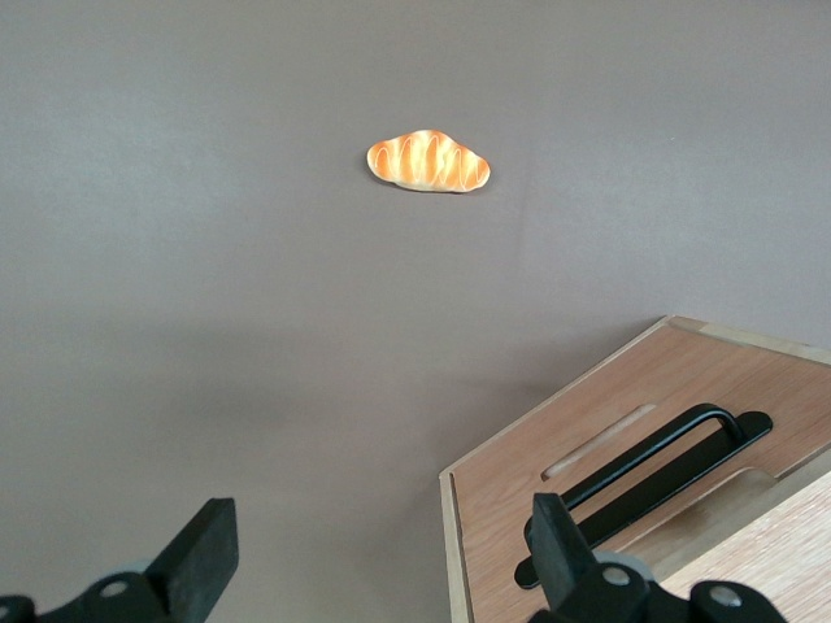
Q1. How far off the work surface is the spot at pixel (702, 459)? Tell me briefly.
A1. It's 25.5 centimetres up.

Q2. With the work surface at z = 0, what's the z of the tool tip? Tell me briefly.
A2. The tips are 42.6 centimetres up.

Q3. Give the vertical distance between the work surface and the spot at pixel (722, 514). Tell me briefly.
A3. It's 30.0 centimetres up.

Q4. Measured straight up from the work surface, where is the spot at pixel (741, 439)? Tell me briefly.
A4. Its height is 26.0 centimetres.

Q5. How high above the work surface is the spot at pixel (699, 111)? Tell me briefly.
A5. Its height is 0.0 centimetres.

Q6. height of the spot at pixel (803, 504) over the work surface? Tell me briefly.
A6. It's 32.0 centimetres up.

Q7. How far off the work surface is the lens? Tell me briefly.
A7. It's 58.2 centimetres up.

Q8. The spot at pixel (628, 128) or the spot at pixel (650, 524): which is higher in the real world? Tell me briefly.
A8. It's the spot at pixel (650, 524).

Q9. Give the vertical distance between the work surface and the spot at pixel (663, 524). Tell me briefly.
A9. Its height is 28.0 centimetres.

